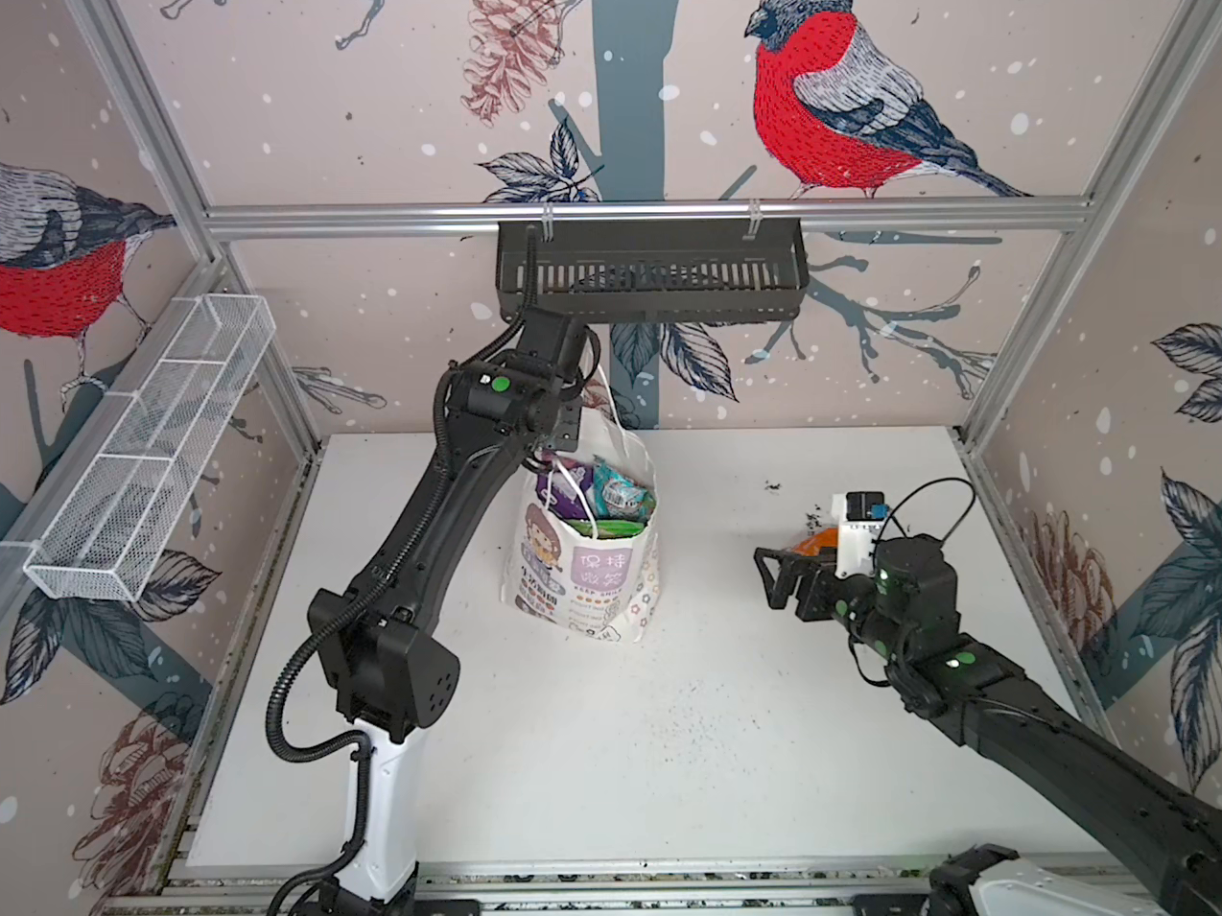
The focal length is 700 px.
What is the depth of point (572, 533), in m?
0.781
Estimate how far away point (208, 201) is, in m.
0.930
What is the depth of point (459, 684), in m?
0.602
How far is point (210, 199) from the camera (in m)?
0.933
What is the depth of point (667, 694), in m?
0.926
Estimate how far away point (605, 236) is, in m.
0.946
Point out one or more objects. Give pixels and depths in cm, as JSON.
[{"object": "white printed paper bag", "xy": [602, 589], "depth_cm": 84.5}]
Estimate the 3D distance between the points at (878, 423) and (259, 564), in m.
1.085
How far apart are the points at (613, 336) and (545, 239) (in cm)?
23.0
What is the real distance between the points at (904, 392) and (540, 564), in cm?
74.1
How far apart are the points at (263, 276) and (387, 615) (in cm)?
72.7
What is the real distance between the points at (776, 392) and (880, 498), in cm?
52.3
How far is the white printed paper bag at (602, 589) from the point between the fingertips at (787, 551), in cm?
22.6
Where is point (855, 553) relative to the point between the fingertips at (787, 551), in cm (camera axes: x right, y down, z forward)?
4.4, -0.6, -10.2
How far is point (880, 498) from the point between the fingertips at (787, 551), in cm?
14.3
